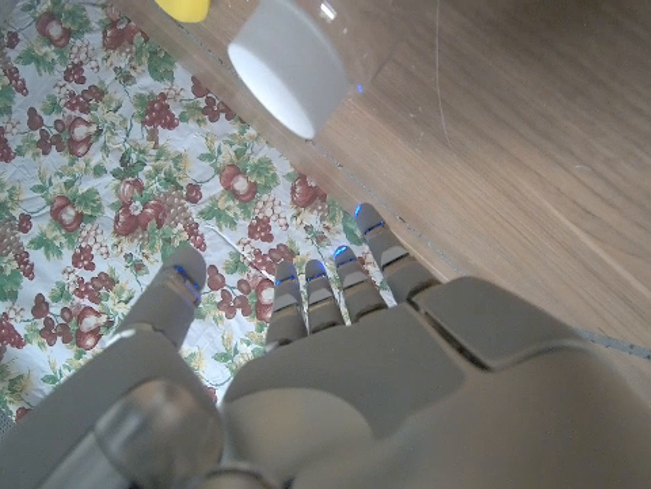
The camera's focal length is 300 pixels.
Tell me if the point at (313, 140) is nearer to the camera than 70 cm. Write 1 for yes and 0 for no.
1

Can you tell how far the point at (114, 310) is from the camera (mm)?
676 mm, roughly.

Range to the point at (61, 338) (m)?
The depth is 0.672 m.

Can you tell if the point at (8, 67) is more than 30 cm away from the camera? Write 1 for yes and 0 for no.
1

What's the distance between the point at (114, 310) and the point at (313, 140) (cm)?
Approximately 59.6 cm.

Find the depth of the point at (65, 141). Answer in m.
Close to 0.718 m.

